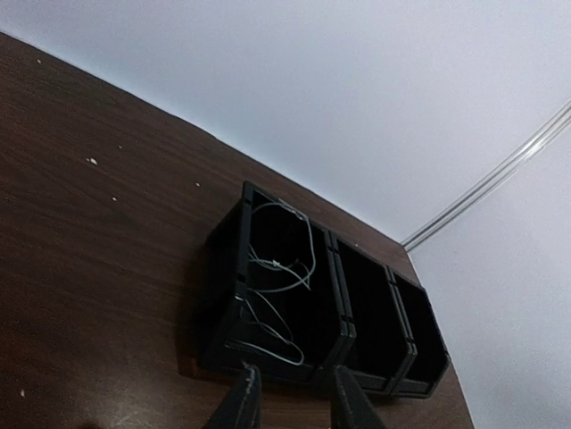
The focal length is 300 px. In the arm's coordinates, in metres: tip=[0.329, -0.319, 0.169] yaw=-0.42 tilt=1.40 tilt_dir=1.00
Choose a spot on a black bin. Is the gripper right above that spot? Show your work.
Black bin: at (260, 223)
Spot straight below the gripper: (151, 427)
Error right in the image ≈ 0.037 m
Error up in the image ≈ 0.224 m
Image right, in the arm's axes = (cos(yaw), sin(yaw)) = (cos(-0.42), sin(-0.42)) = (0.913, -0.408)
Image up, in the arm's axes = (-sin(yaw), cos(yaw)) = (0.408, 0.913)
Move = error right × image right + error up × image up = 0.037 × (0.913, -0.408) + 0.224 × (0.408, 0.913) = (0.125, 0.189) m
Goal = tip + move = (0.329, -0.319) + (0.125, 0.189) = (0.454, -0.130) m
Distance to move = √(0.125² + 0.189²) = 0.227 m
Lined up (within 0.02 m)? 0.227 ≥ 0.02, so no
